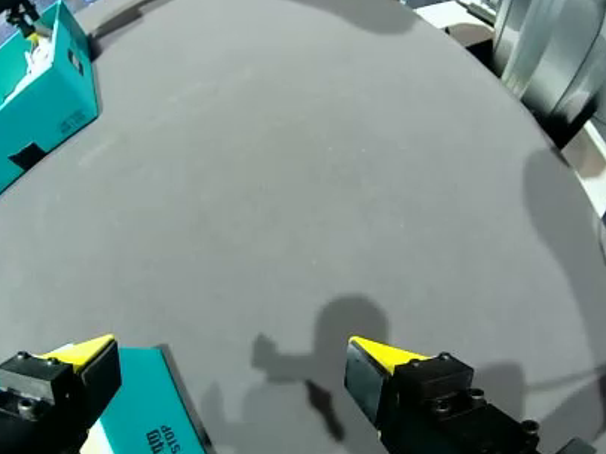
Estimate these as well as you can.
(1) is the surface at x=109, y=307 nearer to camera compared to the surface at x=429, y=46
Solution: Yep.
(2) Say which is more distant from the camera: the surface at x=9, y=191 or the surface at x=286, y=252.
Solution: The surface at x=9, y=191.
(3) Which one is closer to the lens, the surface at x=383, y=387 or the surface at x=244, y=69, in this image?
Solution: The surface at x=383, y=387.
(4) camera to the surface at x=247, y=24 distance pls
Say it as you would aloud.
Solution: Forty-eight centimetres.
